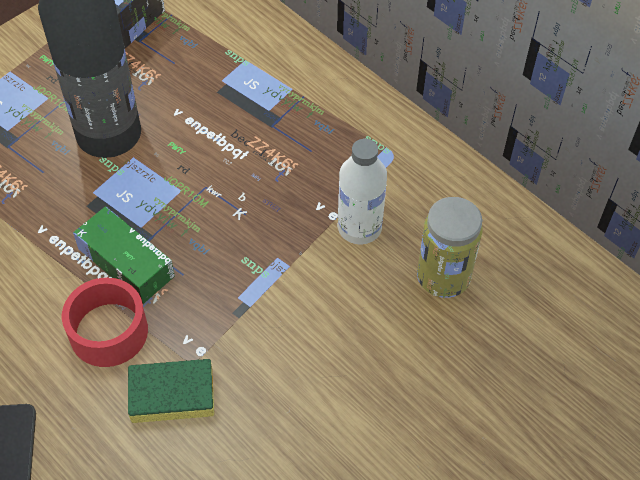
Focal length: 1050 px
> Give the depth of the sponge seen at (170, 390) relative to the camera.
1.18 m or so.
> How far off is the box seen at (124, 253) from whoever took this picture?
The camera is 1.26 m from the box seen at (124, 253).
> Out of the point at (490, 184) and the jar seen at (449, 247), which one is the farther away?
Farther: the point at (490, 184)
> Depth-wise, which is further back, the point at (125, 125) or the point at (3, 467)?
The point at (125, 125), it's more distant.
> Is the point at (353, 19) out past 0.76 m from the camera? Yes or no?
Yes
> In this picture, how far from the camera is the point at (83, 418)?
Roughly 1.19 m from the viewpoint.
